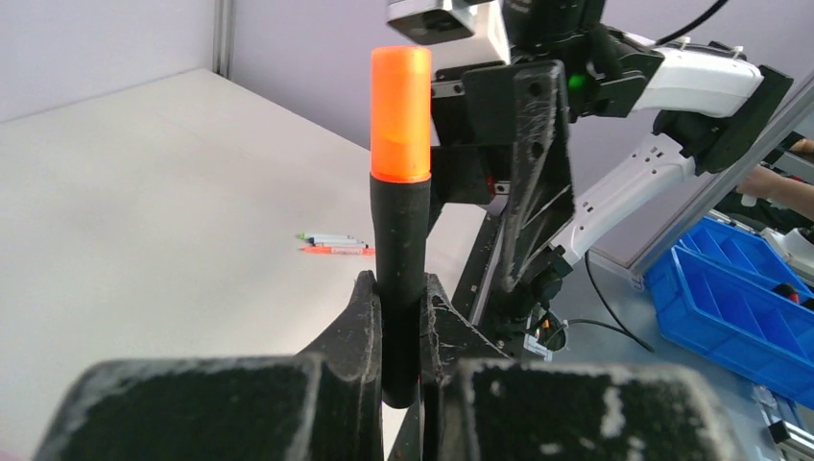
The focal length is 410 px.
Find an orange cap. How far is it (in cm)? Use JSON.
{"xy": [402, 62], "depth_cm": 9.4}
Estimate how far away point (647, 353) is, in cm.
70.6
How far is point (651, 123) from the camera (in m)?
0.746
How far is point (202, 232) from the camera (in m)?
0.570
